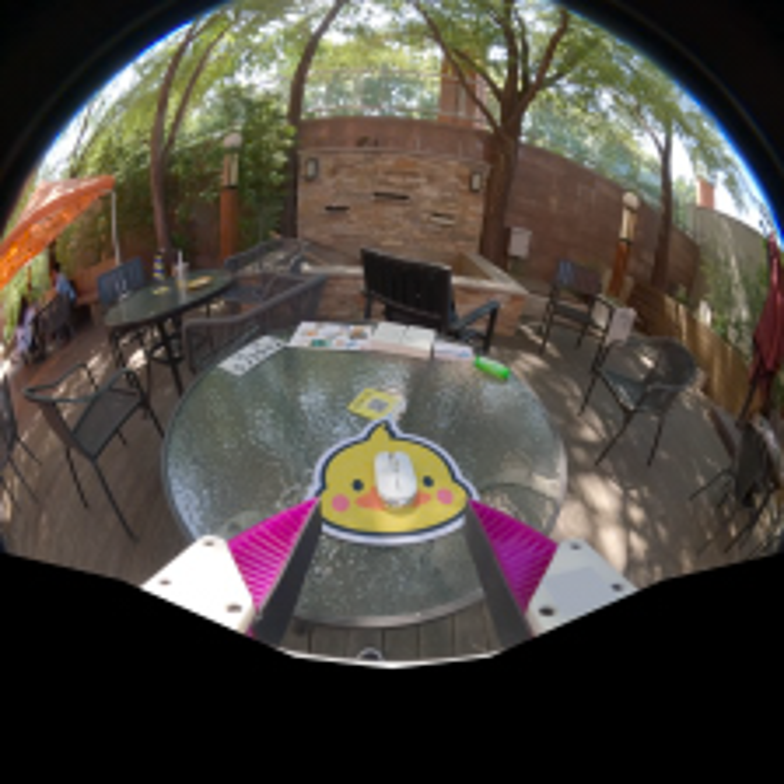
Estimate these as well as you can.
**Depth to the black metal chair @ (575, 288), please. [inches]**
It's about 95.6 inches away.

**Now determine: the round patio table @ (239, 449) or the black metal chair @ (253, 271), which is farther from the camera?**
The black metal chair, it's more distant.

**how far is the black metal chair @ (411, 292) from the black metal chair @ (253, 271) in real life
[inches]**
Roughly 70.8 inches in a straight line.

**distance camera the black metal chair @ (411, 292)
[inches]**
The black metal chair @ (411, 292) sits about 49.7 inches away.

